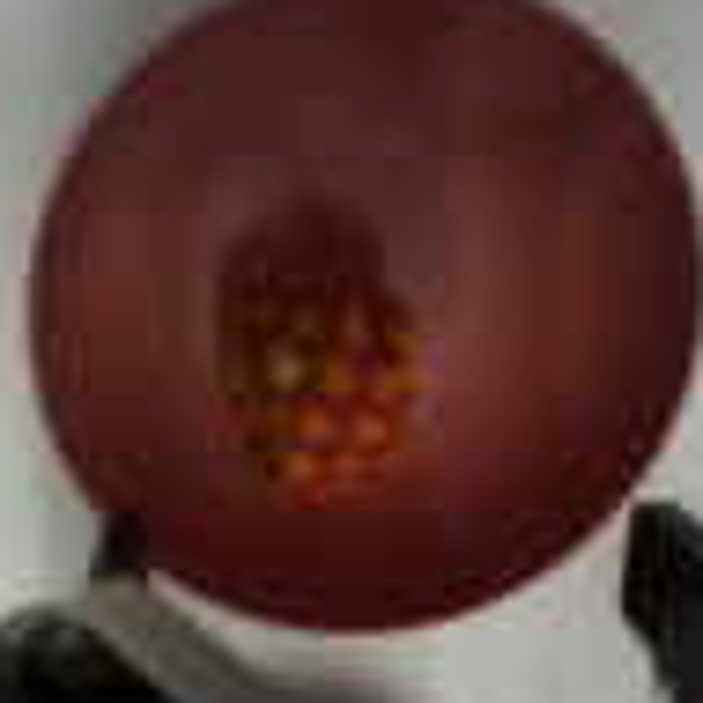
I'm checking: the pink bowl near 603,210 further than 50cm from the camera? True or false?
false
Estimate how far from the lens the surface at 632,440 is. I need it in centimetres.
25.6
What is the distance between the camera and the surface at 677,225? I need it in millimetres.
243
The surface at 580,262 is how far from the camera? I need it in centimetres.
27.2
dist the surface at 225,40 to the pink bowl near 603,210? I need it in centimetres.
11.2
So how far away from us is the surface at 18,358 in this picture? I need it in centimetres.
27.6
